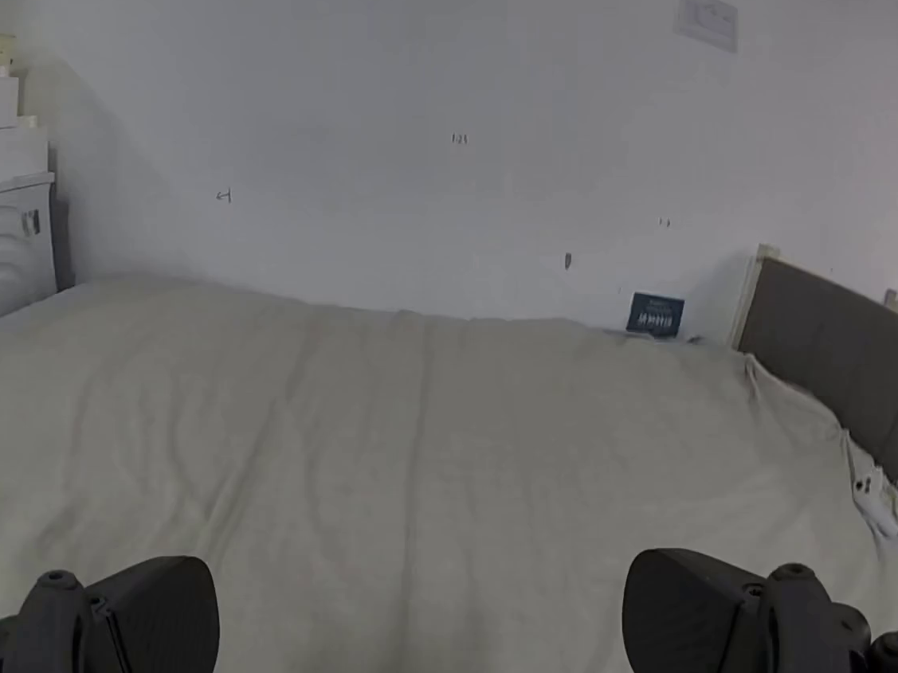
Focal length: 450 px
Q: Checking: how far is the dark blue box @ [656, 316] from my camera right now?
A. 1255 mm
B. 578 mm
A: A
